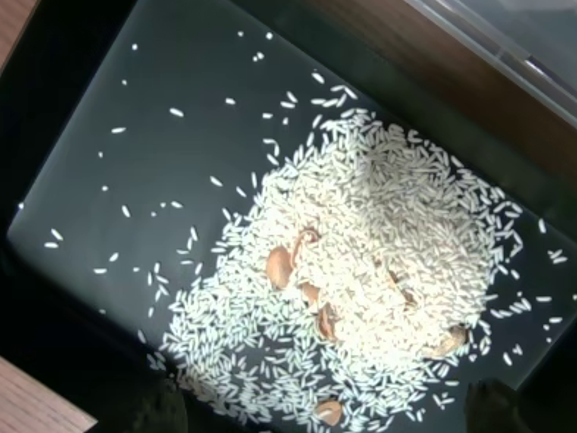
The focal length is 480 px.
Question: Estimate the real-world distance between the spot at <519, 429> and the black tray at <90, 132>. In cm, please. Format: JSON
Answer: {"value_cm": 21.4}

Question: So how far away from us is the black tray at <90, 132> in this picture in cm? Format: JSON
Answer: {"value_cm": 22.7}

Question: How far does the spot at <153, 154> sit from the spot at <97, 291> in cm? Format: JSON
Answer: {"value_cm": 7.2}

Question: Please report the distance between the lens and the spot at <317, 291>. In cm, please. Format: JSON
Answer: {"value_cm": 21.8}

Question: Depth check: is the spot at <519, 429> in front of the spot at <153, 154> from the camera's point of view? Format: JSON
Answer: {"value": true}

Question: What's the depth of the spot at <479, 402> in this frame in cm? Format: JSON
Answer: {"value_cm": 8.6}

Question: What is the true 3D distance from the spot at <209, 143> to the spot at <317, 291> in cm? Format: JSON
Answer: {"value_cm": 8.4}

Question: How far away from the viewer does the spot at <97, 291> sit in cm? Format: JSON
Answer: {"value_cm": 23.5}

